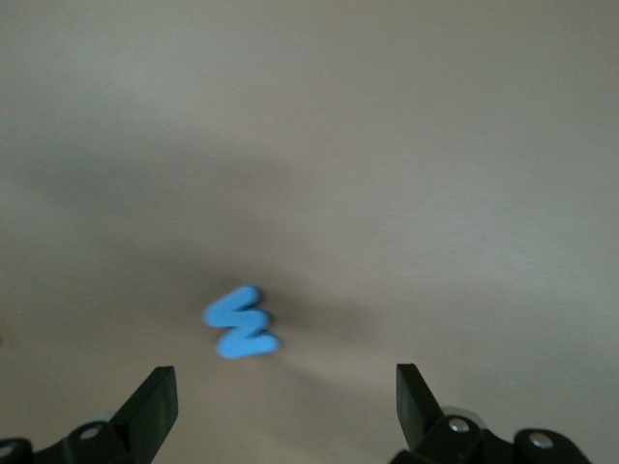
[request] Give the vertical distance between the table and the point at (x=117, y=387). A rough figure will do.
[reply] 0 cm
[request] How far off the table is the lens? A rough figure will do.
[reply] 21 cm
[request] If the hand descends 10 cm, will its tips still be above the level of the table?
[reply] nope
